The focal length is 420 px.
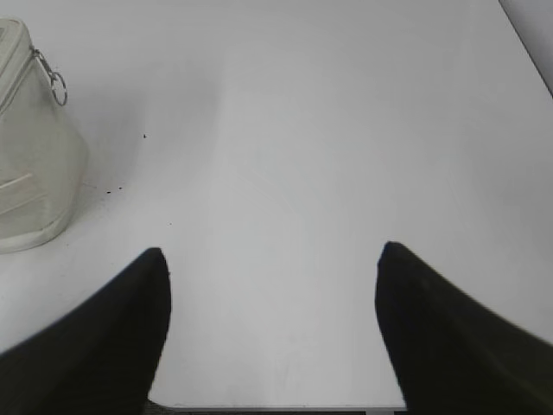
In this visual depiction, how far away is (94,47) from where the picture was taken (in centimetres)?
55.3

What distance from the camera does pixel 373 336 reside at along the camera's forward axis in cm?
32.4

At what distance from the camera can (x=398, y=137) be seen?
436mm

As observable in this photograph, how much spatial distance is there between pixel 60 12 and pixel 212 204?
0.413 metres

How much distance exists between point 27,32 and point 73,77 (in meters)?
0.186

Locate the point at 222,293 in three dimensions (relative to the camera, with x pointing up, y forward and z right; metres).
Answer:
(-0.084, 0.352, -0.046)

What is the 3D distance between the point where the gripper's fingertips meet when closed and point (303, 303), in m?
0.231

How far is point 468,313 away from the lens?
8.3 cm

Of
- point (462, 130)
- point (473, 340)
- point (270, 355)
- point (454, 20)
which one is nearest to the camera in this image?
point (473, 340)

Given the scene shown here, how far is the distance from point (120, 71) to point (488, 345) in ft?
1.760

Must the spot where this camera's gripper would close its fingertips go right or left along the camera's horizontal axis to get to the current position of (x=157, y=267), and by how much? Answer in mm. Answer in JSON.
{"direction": "left", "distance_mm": 29}

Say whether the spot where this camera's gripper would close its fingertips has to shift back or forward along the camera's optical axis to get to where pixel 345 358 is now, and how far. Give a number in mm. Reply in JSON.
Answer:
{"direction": "forward", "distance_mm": 195}

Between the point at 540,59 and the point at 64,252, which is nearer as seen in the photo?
the point at 64,252

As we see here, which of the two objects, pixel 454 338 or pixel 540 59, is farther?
pixel 540 59

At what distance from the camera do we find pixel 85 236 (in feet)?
1.292

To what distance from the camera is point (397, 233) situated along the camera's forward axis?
1.224 feet

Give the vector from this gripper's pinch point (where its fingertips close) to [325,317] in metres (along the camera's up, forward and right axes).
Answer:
(-0.074, 0.213, 0.038)

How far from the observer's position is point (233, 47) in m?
0.537

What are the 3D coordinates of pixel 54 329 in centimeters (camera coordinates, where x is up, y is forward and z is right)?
(-2.6, 8.0, -4.2)

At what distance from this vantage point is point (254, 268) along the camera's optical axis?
0.363m

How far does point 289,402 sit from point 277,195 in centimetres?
17.8

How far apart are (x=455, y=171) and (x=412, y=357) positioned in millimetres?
345

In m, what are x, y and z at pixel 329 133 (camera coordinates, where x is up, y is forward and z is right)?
(0.061, 0.445, 0.054)

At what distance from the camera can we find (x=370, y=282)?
1.144 feet

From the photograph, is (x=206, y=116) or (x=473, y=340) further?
(x=206, y=116)

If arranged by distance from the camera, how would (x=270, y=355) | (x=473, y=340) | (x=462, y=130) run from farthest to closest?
(x=462, y=130) → (x=270, y=355) → (x=473, y=340)

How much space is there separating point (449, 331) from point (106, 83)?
0.521 meters
